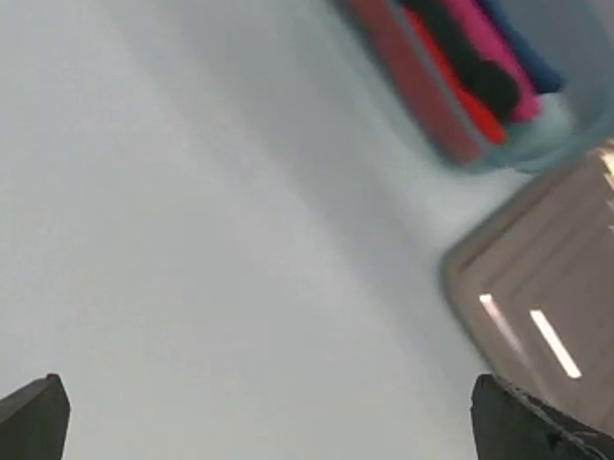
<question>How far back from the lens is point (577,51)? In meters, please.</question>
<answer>About 0.72 meters from the camera.</answer>
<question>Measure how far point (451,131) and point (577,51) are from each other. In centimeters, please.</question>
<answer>Estimated: 19 centimeters.</answer>
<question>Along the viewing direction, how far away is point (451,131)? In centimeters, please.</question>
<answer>The camera is 62 centimeters from point (451,131).</answer>
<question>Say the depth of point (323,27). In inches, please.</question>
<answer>25 inches from the camera.</answer>
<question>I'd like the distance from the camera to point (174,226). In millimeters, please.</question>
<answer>487 millimeters, roughly.</answer>
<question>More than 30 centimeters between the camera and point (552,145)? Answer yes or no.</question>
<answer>Yes</answer>
